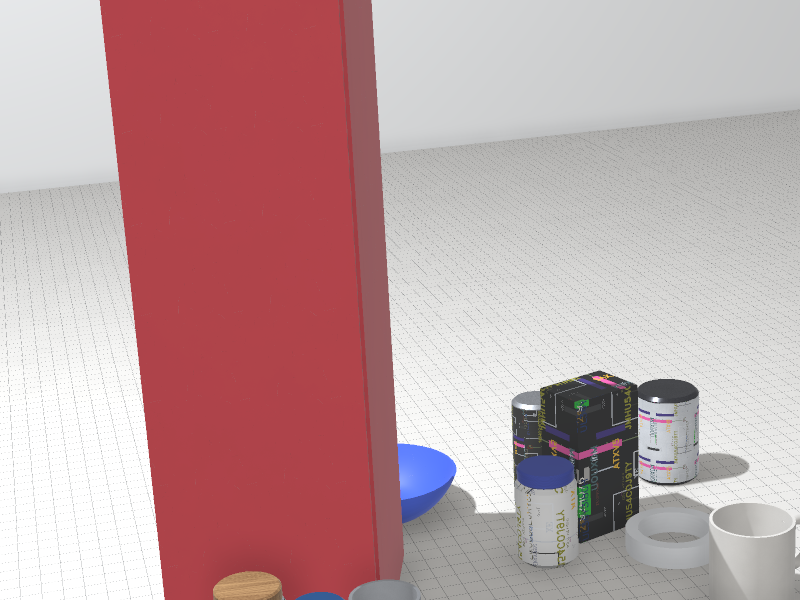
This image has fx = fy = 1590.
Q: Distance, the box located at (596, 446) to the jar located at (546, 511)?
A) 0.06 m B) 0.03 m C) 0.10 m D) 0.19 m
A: C)
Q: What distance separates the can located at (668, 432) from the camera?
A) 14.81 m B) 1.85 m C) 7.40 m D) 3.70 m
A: B)
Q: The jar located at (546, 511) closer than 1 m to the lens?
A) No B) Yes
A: A)
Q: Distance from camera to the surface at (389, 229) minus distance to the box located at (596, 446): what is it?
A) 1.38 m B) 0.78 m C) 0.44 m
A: A)
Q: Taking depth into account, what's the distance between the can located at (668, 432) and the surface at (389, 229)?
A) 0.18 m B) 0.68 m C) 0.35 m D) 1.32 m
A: D)
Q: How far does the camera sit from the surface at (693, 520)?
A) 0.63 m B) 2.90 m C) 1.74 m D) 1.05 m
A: C)
